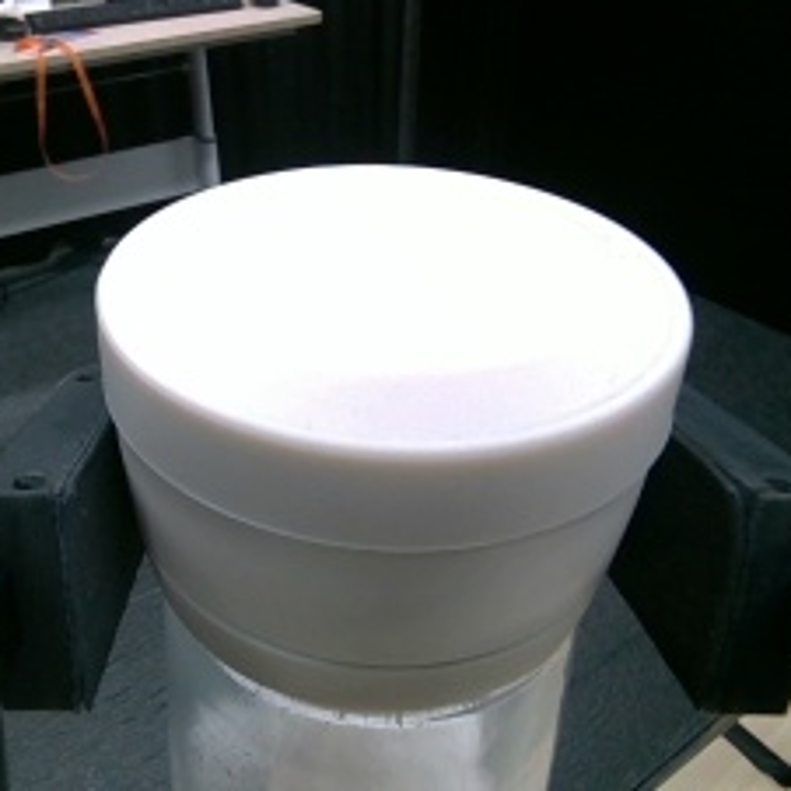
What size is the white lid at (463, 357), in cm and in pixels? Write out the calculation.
True size ≈ 5.2 cm
Endpoints: (103, 357), (684, 357)
Size in pixels = 684 − 103 = 581 px
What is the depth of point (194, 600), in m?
0.075
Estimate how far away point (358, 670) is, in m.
0.070
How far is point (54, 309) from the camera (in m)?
1.808
